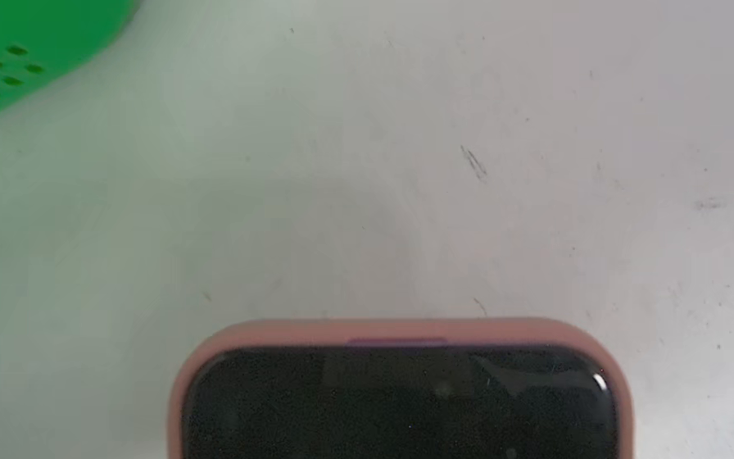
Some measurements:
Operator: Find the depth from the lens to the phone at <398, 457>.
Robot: Roughly 84 millimeters.
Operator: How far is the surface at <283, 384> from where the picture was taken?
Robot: It's 83 millimeters away.
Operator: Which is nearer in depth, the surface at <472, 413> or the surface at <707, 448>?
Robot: The surface at <472, 413> is the nearer one.
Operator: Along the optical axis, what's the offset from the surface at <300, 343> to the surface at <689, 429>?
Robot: Roughly 72 millimeters.
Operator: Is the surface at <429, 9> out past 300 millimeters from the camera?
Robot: no
